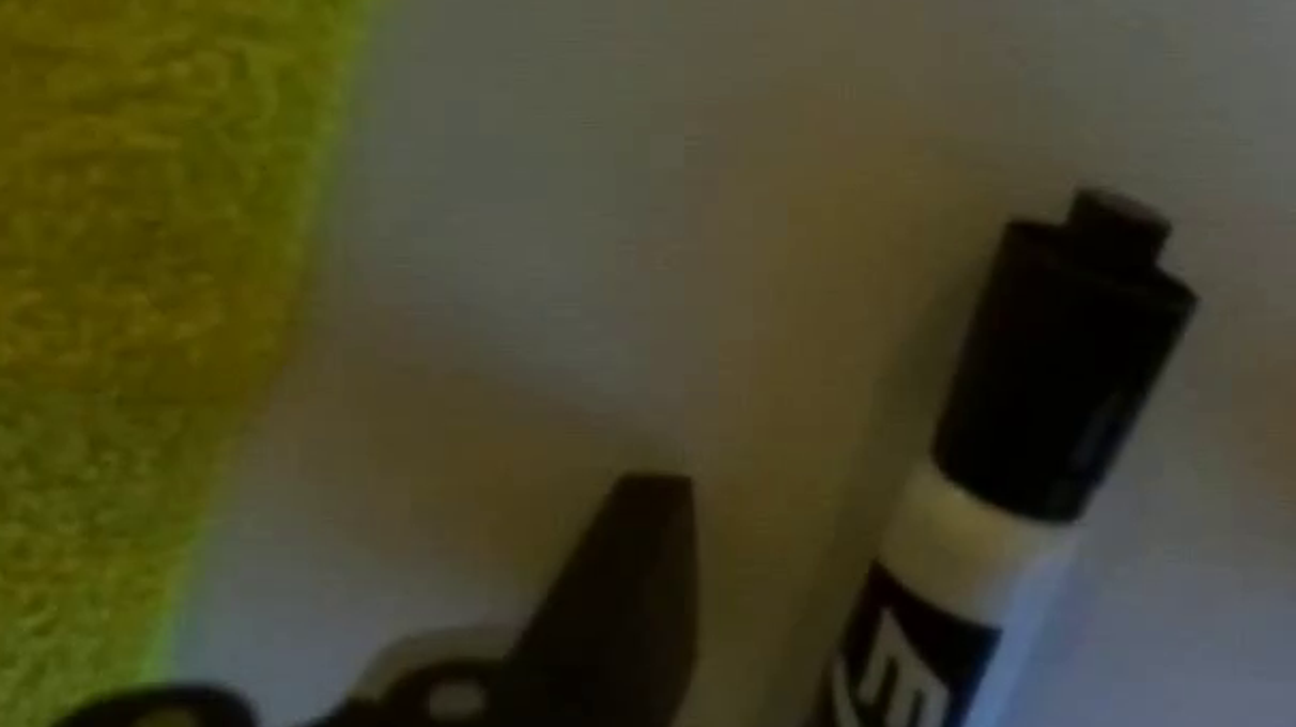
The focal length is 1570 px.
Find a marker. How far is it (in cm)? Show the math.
Position in the image: (1087, 306)
Edge pixels: (911, 475), (1072, 549)
Size in the image = √((1072 - 911)² + (549 - 475)²) = 177 px
Physical size ≈ 1.7 cm
Depth = focal length × physical size / size in the image = 1570 × 1.7 / 177 = 15.1 cm
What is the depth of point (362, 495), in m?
0.156
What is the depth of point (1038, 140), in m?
0.152
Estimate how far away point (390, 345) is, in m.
0.151
